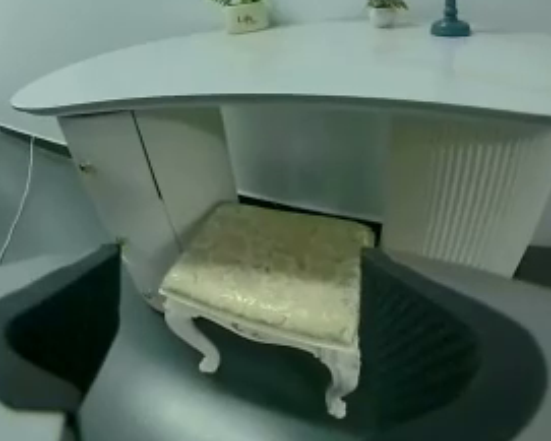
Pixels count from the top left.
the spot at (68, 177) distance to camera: 173.3 centimetres
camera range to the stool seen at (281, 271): 59.5 centimetres
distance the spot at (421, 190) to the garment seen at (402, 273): Not found
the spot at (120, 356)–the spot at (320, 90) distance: 100.0 centimetres
